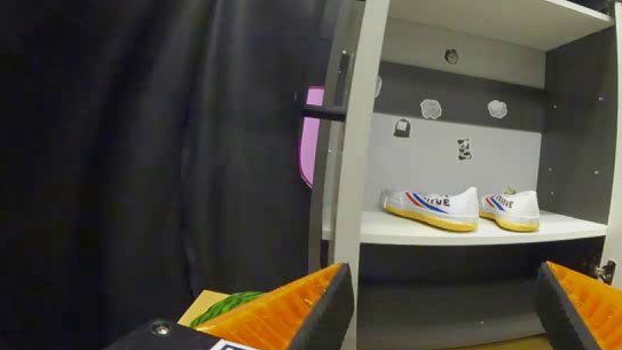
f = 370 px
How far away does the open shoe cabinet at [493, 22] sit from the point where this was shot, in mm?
598 mm
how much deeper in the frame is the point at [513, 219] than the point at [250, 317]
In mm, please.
359 mm
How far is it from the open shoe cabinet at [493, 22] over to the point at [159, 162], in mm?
847 mm
